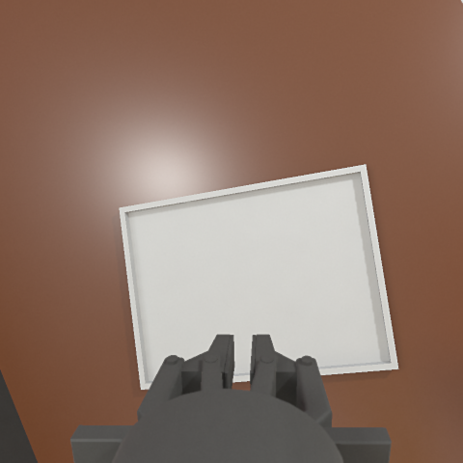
Along the tool axis, the tray @ (261, 274) sits beyond the tool tip by 226 millimetres.
Along the tool axis, the spot at pixel (17, 396) sits beyond the tool tip by 234 millimetres.
Along the tool axis, the spot at pixel (99, 411) sits beyond the tool tip by 213 millimetres.
The TCP, moving up or down in the tool frame to center on the spot at pixel (99, 411), needs to go 219 millimetres down.
From the hand's current position, the spot at pixel (17, 396) is to the left.
